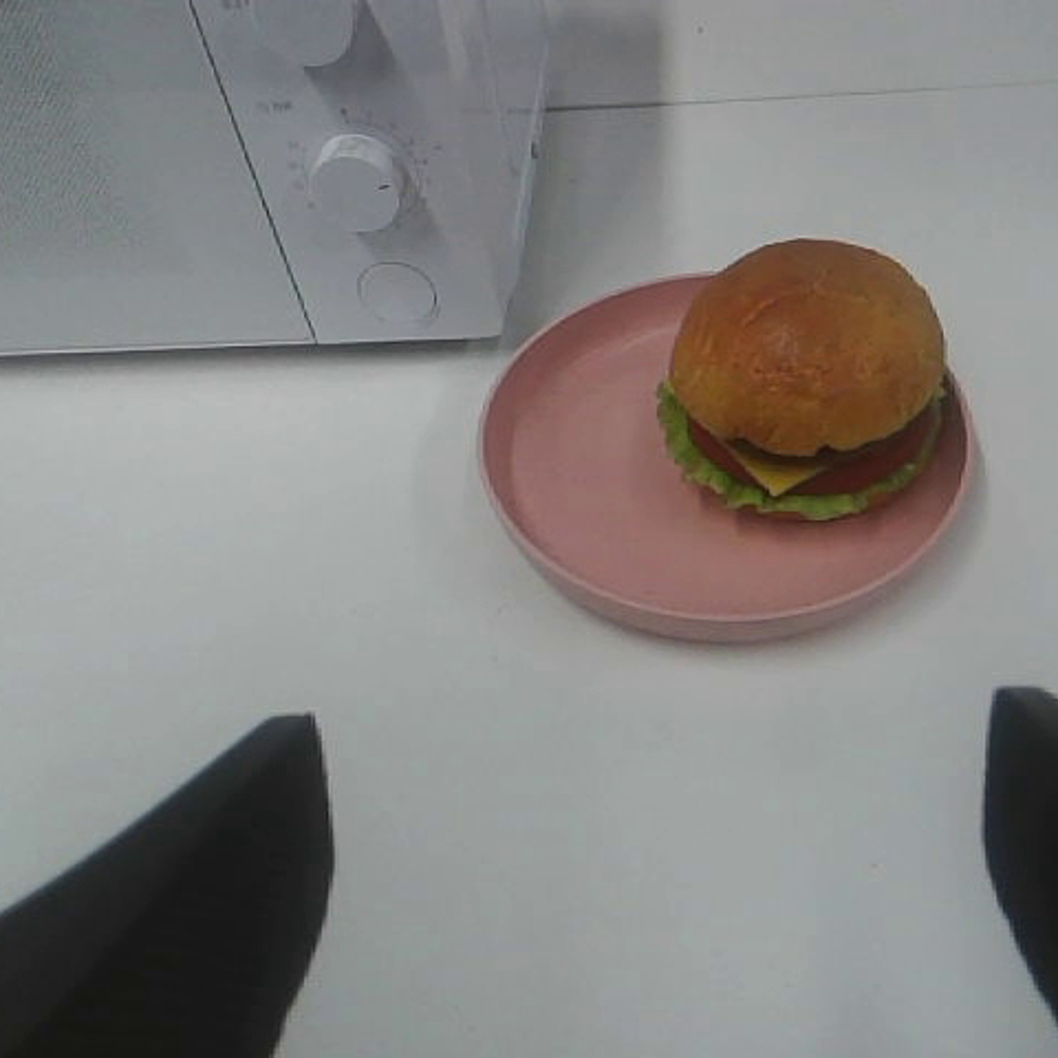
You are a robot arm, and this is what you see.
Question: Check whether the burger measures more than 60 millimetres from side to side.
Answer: yep

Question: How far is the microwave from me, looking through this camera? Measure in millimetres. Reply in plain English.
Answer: The camera is 465 millimetres from the microwave.

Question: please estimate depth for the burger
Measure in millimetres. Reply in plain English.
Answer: The depth is 393 millimetres.

